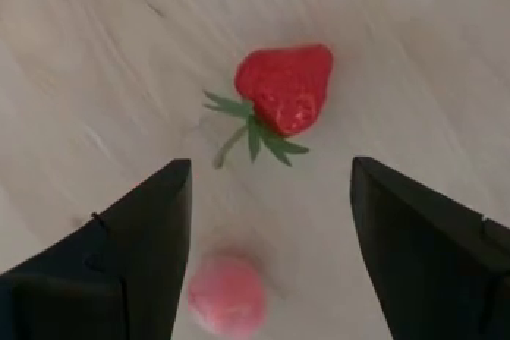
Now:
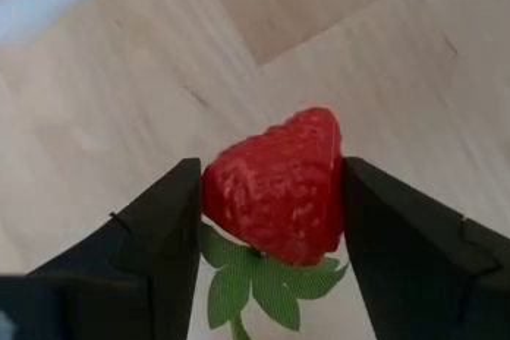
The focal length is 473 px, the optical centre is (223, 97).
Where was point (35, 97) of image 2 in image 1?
[12, 25]
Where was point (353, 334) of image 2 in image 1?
[293, 204]
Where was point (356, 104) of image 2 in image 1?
[284, 3]
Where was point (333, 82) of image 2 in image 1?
out of view
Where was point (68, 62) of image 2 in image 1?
out of view
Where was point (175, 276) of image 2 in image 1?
on the gripper
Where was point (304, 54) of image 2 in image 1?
out of view
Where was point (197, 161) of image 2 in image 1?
on the gripper
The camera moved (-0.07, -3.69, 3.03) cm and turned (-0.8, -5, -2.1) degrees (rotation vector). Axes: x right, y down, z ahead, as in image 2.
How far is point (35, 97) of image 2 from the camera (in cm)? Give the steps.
Match in image 1: (12, 25)
Lens distortion: small
Without the rotation = (12, 25) rotated by (0.8, 5, 2.1) degrees = (62, 14)
Shift in y = 14 − 97 = -83 px
Pixels from centre = 14 − 97 = -83 px
Depth = (focal length × move down − pixels from centre × move ahead) ÷ shift = (473 × (-3.69) − (-83) × 3.03) ÷ (-83) = (-1745.37 − (-251.49)) ÷ (-83) = -1493.88 ÷ (-83) = 18.0 cm
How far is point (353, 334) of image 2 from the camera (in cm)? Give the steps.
Match in image 1: (293, 204)
Lens distortion: small
Without the rotation = (293, 204) rotated by (0.8, 5, 2.1) degrees = (332, 202)
Shift in y = 202 − 334 = -132 px
Pixels from centre = 202 − 97 = 105 px
Depth = (focal length × move down − pixels from centre × move ahead) ÷ shift = (473 × (-3.69) − 105 × 3.03) ÷ (-132) = (-1745.37 − 318.15) ÷ (-132) = -2063.52 ÷ (-132) = 15.6 cm
